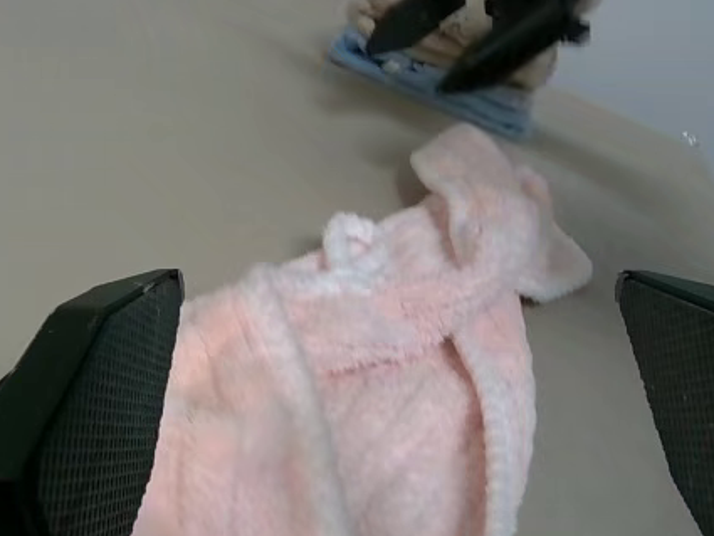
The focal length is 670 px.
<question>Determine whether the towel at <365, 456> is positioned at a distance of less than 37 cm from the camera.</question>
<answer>yes</answer>
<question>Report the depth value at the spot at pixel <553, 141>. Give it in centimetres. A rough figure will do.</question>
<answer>54 cm</answer>
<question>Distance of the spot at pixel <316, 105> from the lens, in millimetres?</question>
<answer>408 mm</answer>
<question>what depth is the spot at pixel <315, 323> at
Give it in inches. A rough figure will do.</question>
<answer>9 in</answer>
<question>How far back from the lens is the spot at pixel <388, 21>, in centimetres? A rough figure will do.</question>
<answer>41 cm</answer>
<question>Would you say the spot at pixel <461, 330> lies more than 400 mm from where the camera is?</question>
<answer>no</answer>
